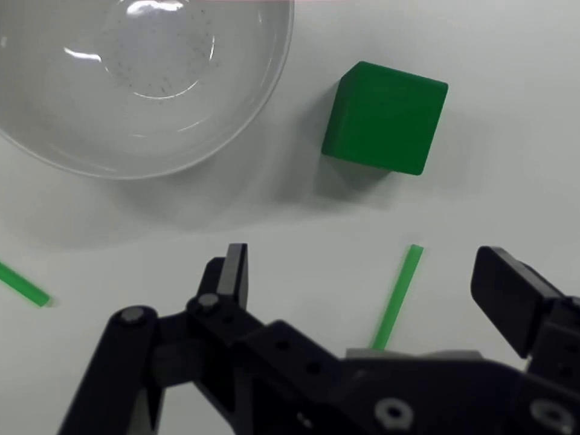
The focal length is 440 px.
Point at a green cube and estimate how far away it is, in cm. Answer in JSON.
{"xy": [388, 103], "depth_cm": 23.2}
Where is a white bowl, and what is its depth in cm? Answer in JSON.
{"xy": [120, 85], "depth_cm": 25.8}
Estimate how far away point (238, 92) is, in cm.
25.3
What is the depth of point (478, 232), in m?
0.297
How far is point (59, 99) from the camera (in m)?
0.240
